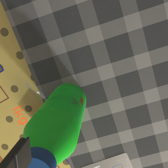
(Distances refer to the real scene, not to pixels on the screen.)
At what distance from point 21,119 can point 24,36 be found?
0.133m

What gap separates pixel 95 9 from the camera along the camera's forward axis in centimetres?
25.2

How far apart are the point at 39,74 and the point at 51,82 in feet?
0.070

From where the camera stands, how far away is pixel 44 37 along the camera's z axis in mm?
268

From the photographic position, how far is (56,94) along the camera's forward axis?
23.4 cm

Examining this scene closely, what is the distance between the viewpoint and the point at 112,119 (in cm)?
29.3

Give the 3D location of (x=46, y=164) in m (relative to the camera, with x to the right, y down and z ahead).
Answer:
(-0.027, 0.058, 0.134)

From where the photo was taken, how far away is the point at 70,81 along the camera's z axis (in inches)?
11.10

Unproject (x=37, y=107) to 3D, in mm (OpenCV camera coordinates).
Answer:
(-75, 39, 302)

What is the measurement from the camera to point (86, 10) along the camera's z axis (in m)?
0.253

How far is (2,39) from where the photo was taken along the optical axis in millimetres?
277

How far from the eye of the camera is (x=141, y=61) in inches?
10.39

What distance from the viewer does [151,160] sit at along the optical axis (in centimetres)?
30.6

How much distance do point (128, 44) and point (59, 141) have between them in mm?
169

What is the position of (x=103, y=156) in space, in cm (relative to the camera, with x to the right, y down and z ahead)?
(3.4, 12.4, 31.2)
